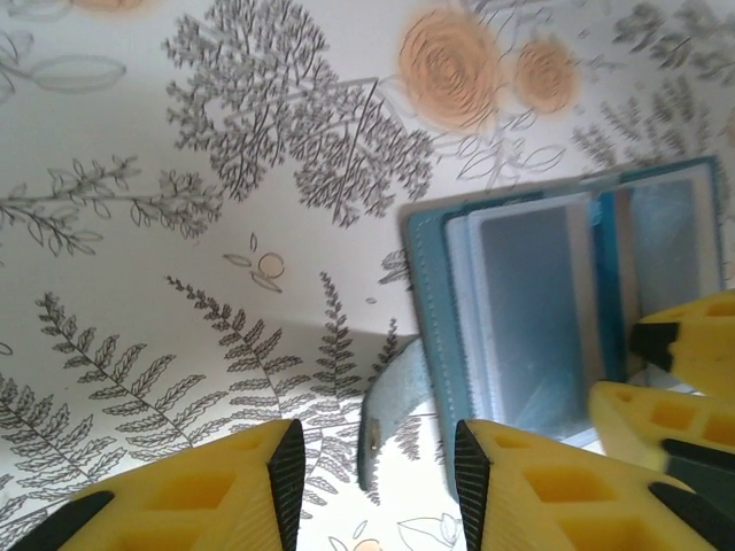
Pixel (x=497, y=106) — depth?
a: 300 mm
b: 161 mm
b

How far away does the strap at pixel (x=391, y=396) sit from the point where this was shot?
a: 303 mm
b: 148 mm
b

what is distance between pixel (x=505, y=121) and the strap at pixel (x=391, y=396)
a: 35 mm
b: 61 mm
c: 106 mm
c

